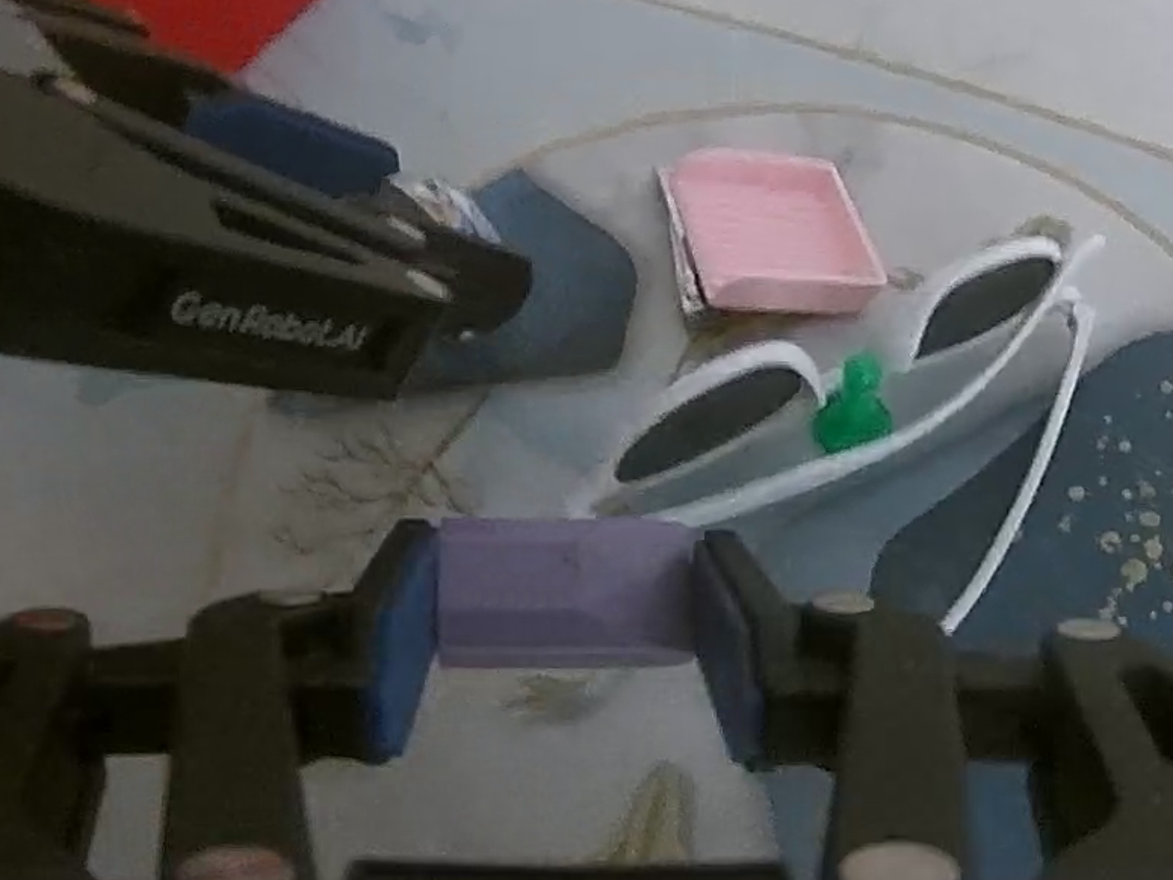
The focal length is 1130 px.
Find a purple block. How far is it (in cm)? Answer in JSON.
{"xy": [563, 593], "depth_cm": 12.7}
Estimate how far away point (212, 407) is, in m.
0.257
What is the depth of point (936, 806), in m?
0.063
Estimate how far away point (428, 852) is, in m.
0.185
